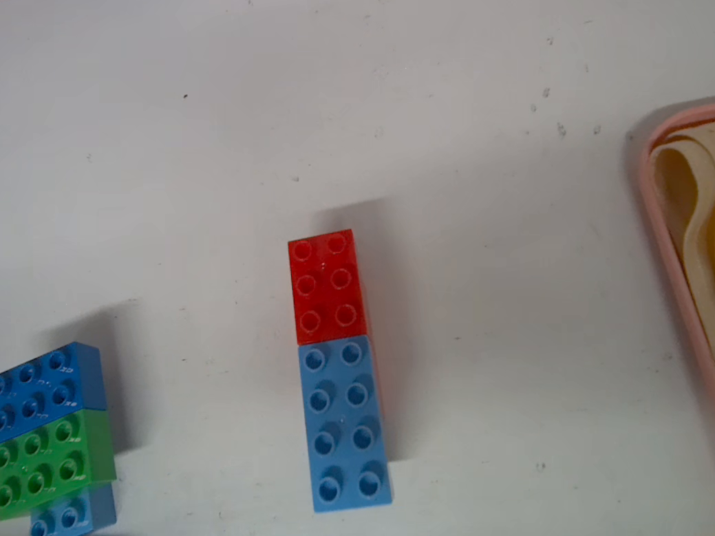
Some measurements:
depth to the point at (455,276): 0.25 meters
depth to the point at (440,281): 0.25 meters
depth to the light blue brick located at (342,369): 0.20 meters
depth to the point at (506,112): 0.27 meters
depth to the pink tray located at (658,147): 0.23 meters
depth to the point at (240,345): 0.25 meters
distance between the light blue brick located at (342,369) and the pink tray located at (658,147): 0.18 meters
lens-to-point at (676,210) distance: 0.23 meters
